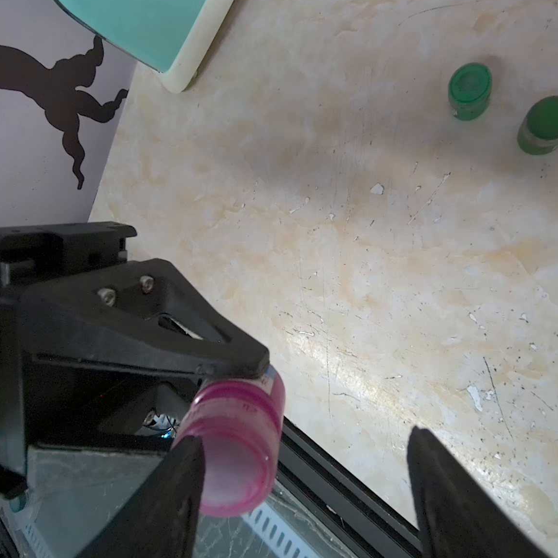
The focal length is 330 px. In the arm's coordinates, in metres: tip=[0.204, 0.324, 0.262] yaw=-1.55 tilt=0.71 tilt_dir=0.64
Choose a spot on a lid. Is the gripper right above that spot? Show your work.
Lid: at (238, 453)
Spot straight below the gripper: (418, 344)
Gap right in the picture ≈ -0.020 m
Gap up in the picture ≈ -0.003 m
Picture right, in the arm's axes = (cos(yaw), sin(yaw)) = (cos(-1.55), sin(-1.55)) = (0.021, -1.000)
Picture up, in the arm's axes = (-sin(yaw), cos(yaw)) = (1.000, 0.021)
Move = gap right × picture right + gap up × picture up = -0.020 × (0.021, -1.000) + (-0.003) × (1.000, 0.021) = (-0.003, 0.020) m
Goal = tip + move = (0.204, 0.324) + (-0.003, 0.020) = (0.201, 0.344) m
Length of the move = √((-0.003)² + 0.020²) = 0.02022 m
Lined up (within 0.02 m)? 0.02022 ≥ 0.02, so no
